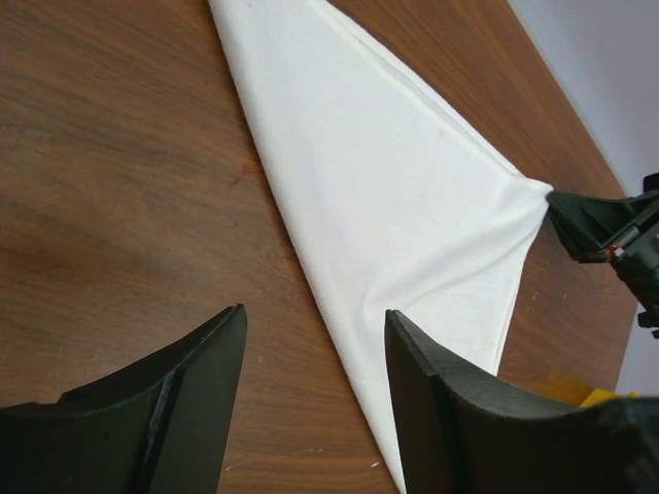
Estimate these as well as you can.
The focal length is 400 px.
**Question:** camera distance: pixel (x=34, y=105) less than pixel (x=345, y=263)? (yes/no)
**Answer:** Yes.

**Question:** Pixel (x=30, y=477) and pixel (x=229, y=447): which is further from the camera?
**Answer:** Pixel (x=229, y=447).

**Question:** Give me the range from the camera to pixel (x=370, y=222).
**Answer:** 32.1 centimetres.

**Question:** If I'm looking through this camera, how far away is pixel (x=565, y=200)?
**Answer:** 46.4 centimetres.

